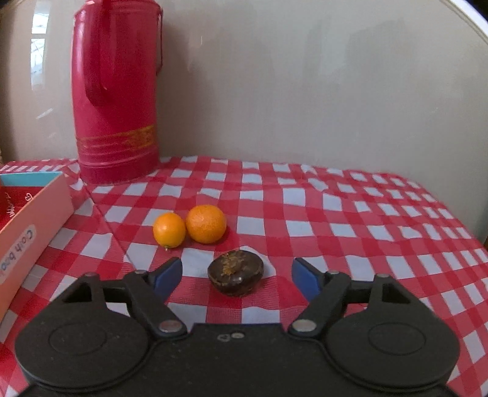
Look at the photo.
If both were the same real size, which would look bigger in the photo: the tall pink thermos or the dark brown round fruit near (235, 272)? the dark brown round fruit
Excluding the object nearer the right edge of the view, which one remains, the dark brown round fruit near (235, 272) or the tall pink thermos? the tall pink thermos
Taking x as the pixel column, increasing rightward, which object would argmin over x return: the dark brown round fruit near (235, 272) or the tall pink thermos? the tall pink thermos
